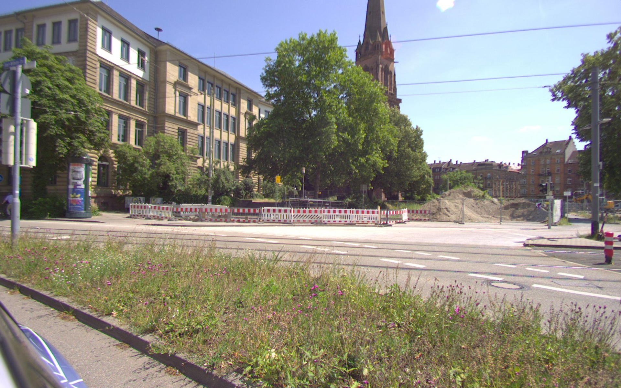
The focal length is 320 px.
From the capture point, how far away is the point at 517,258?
28.6 feet

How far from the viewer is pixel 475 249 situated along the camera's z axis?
34.9 ft

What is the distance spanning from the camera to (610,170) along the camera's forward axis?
35.7 meters

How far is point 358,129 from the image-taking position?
3955cm

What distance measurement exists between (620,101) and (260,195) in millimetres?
45571

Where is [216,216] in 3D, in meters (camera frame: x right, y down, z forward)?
(-7.37, 1.89, 26.67)

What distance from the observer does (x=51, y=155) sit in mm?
23273

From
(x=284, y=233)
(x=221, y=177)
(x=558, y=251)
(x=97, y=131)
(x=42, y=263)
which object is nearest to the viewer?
(x=42, y=263)

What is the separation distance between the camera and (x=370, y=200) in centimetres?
4861

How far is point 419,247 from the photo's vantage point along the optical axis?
10.8 meters

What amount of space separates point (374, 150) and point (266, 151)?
484 inches

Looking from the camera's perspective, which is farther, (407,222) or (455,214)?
(455,214)

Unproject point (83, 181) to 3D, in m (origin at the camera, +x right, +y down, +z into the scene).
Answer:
(-16.47, -0.82, 23.89)

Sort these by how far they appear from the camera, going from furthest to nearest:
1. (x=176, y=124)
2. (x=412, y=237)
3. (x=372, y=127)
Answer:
(x=176, y=124) > (x=372, y=127) > (x=412, y=237)

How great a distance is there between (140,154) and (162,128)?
761 cm

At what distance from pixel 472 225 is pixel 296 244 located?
18.7 meters

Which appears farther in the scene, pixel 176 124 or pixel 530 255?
pixel 176 124

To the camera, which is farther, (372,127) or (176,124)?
(176,124)

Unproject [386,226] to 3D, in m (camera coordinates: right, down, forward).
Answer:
(5.71, 2.28, 22.85)

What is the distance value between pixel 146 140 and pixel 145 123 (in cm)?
624

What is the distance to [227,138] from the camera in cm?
5033

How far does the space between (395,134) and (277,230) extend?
85.4 ft

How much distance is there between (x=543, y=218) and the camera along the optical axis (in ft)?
102
